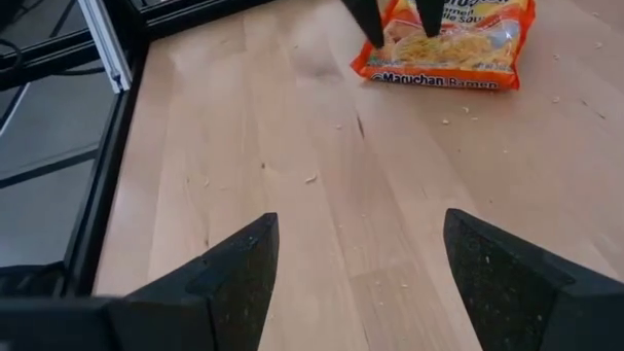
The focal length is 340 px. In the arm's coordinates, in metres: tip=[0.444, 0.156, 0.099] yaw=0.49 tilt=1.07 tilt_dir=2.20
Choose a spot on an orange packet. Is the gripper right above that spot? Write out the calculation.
Orange packet: at (443, 45)
Spot straight below the gripper: (395, 321)
Offset right in the image ≈ 0.071 m
Offset up in the image ≈ 0.217 m
Image right, in the arm's axes = (cos(yaw), sin(yaw)) = (cos(0.49), sin(0.49)) = (0.882, 0.471)
Image up, in the arm's axes = (-sin(yaw), cos(yaw)) = (-0.471, 0.882)
Move = offset right · image right + offset up · image up = 0.071 · (0.882, 0.471) + 0.217 · (-0.471, 0.882) = (-0.040, 0.225) m
Goal = tip + move = (0.444, 0.156) + (-0.040, 0.225) = (0.404, 0.381) m
Distance to move = √((-0.040)² + 0.225²) = 0.229 m
Lined up (within 0.02 m)? 0.229 ≥ 0.02, so no
